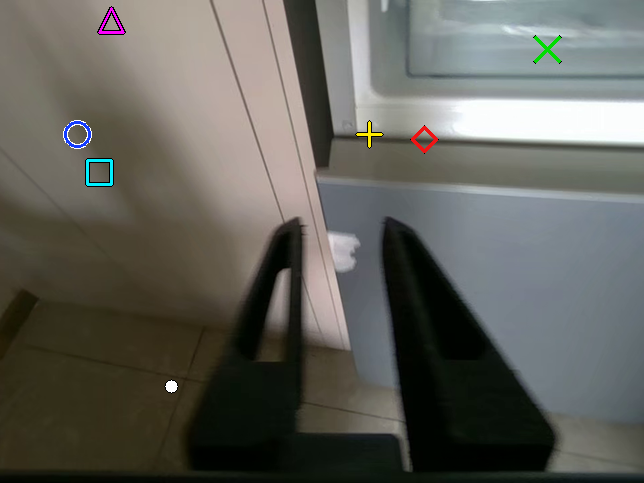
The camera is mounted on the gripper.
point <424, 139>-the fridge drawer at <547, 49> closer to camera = fridge drawer at <547, 49>
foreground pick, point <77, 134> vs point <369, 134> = point <369, 134>
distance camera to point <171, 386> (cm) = 114.3
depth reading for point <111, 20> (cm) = 44.1
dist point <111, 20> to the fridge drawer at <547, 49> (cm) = 42.9
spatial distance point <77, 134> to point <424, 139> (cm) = 48.0
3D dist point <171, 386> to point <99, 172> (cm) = 68.3
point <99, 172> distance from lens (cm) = 67.8
